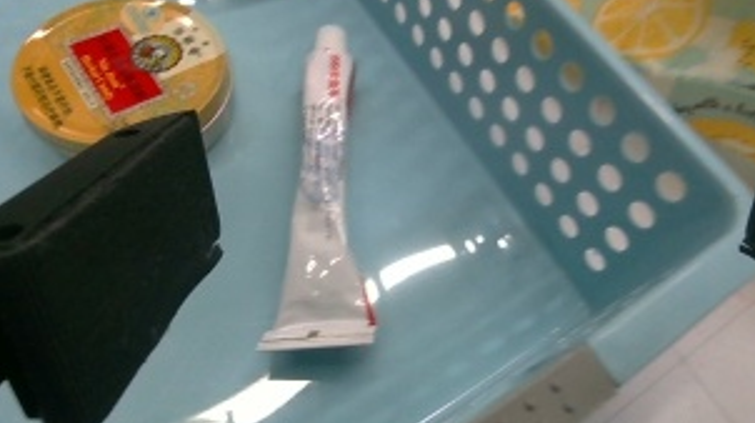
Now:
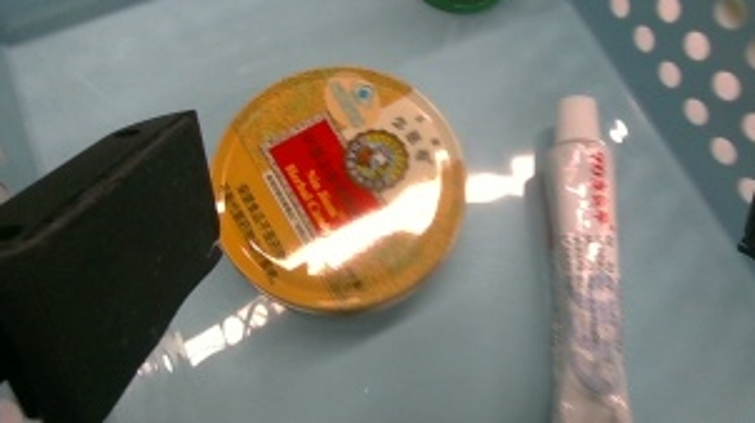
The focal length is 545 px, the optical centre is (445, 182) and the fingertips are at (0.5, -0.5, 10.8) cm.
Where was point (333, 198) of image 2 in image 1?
[118, 76]
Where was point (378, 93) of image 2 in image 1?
[164, 13]
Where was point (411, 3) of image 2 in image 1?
out of view
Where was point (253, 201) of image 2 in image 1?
[50, 77]
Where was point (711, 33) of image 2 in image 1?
out of view
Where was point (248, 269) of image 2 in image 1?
[38, 119]
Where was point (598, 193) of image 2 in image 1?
[333, 79]
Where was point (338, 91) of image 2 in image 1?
[132, 11]
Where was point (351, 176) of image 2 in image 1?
[134, 63]
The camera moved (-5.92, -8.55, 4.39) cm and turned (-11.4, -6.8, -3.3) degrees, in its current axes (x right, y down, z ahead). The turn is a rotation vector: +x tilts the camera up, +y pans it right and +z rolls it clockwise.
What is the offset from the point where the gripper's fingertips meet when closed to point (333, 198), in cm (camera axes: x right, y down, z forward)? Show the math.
Same point in image 1: (118, 76)
Lens distortion: small
With the camera's turn undone = (118, 76) rotated by (11.4, 6.8, 3.3) degrees = (193, -49)
Parallax in y = -49 - 198 = -247 px
Pixels from centre = -49 - 182 = -231 px
Depth = (focal length * move down - pixels from centre * move ahead) / parallax = (545 * (-8.55) - (-231) * 4.39) / (-247) = (-4659.75 - (-1014.09)) / (-247) = -3645.66 / (-247) = 14.8 cm
Right of the camera = (x - centre x) * depth / focal length = (333 - 445) * 14.8 / 545 = -3.0 cm
Down from the camera = (y - centre y) * depth / focal length = (198 - 182) * 14.8 / 545 = 0.4 cm
Offset = (right, down, depth) - fingertips = (-3.0, 0.4, 14.8) - (0.5, -0.5, 10.8) = (-3.5, 0.9, 4.0) cm
Between the fingers? no
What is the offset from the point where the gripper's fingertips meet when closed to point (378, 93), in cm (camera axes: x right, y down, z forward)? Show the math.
Same point in image 1: (164, 13)
Lens distortion: small
With the camera's turn undone = (164, 13) rotated by (11.4, 6.8, 3.3) degrees = (235, -118)
Parallax in y = -118 - 93 = -211 px
Pixels from centre = -118 - 182 = -300 px
Depth = (focal length * move down - pixels from centre * move ahead) / parallax = (545 * (-8.55) - (-300) * 4.39) / (-211) = (-4659.75 - (-1317)) / (-211) = -3342.75 / (-211) = 15.8 cm
Right of the camera = (x - centre x) * depth / focal length = (378 - 445) * 15.8 / 545 = -1.9 cm
Down from the camera = (y - centre y) * depth / focal length = (93 - 182) * 15.8 / 545 = -2.6 cm
Offset = (right, down, depth) - fingertips = (-1.9, -2.6, 15.8) - (0.5, -0.5, 10.8) = (-2.4, -2.1, 5.0) cm
Between the fingers? no
